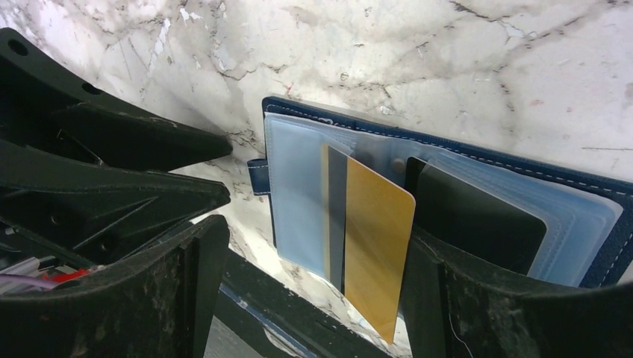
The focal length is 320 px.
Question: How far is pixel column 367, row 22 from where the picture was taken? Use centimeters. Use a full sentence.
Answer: Measured from the camera, pixel column 367, row 22 is 12.2 cm away.

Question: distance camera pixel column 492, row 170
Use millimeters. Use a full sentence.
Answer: In this image, the depth of pixel column 492, row 170 is roughly 114 mm.

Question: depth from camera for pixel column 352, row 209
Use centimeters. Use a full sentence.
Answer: The estimated depth of pixel column 352, row 209 from the camera is 13.9 cm.

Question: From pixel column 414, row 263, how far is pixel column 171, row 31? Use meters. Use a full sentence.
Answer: Measured point to point, pixel column 414, row 263 and pixel column 171, row 31 are 0.193 m apart.

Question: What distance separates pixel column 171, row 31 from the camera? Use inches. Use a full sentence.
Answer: From the lens, pixel column 171, row 31 is about 7.8 in away.

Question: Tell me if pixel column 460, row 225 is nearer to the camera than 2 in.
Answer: No

